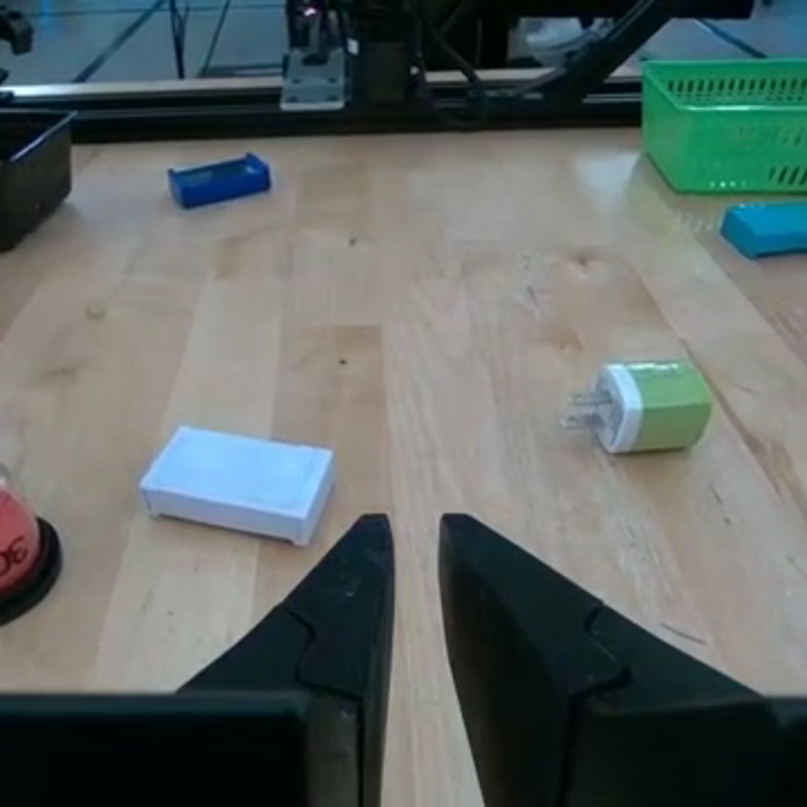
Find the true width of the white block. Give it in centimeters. 3.4
